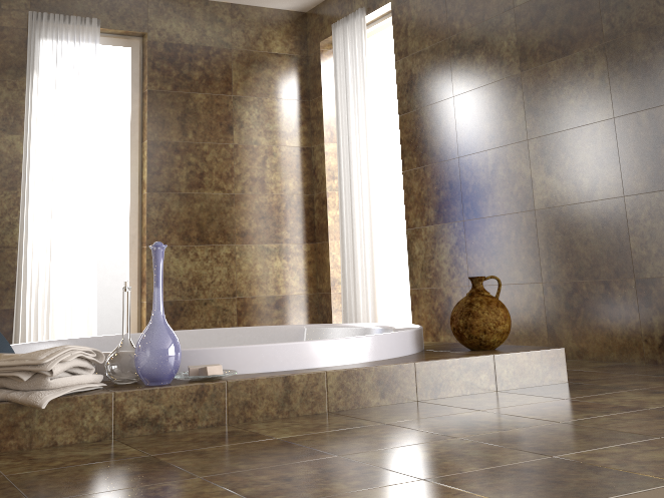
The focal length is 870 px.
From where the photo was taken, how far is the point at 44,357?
7.93ft

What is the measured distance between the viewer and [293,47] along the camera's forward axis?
650cm

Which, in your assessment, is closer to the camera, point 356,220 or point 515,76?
point 515,76

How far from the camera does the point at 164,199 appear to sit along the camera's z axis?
595 centimetres

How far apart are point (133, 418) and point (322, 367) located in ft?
2.24

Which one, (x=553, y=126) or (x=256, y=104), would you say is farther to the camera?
(x=256, y=104)

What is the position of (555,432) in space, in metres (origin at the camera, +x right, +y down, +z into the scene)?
(0.55, 0.44, 2.27)

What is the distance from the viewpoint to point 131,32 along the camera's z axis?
592cm

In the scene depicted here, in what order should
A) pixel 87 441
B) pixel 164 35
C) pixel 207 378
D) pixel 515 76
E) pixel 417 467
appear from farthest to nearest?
pixel 164 35 → pixel 515 76 → pixel 207 378 → pixel 87 441 → pixel 417 467

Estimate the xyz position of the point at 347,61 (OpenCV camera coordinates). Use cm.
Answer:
(11, -130, 594)

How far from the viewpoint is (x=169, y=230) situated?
596 centimetres

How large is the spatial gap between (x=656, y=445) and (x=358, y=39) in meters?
4.23

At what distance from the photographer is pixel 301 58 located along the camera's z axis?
652 cm

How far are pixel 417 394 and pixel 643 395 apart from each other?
71 centimetres

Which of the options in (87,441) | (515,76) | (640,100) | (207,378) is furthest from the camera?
(515,76)

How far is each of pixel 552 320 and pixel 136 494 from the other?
2.92 meters

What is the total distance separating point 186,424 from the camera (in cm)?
263

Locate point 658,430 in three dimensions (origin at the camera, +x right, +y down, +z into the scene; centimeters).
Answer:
(79, 43, 222)

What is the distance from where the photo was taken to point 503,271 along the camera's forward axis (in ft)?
15.2

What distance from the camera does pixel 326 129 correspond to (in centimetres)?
636

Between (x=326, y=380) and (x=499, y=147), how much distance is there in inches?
86.6

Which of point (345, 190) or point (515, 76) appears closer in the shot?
point (515, 76)

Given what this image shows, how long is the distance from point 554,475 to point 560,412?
33.3 inches
